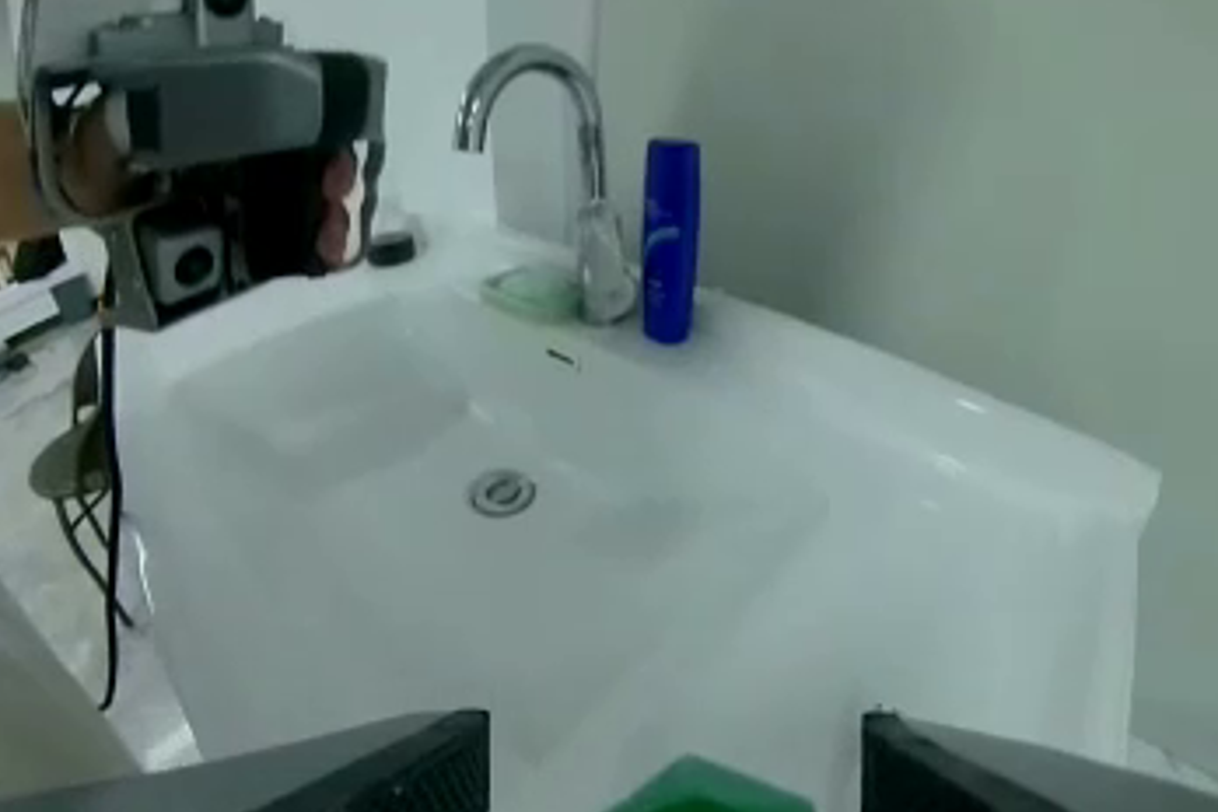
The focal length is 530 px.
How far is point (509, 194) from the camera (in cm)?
66.4
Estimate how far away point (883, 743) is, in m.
0.078
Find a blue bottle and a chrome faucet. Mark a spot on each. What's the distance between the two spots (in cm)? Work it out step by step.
Blue bottle: at (666, 239), depth ≈ 43.0 cm
Chrome faucet: at (593, 162), depth ≈ 43.3 cm
Offset across the image ≈ 10.1 cm
Depth offset = 43.3 - 43.0 = 0.3 cm
Distance = √(offset across the image² + depth offset²) = √(10.1² + 0.3²) = 10.1 cm
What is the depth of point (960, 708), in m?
0.242
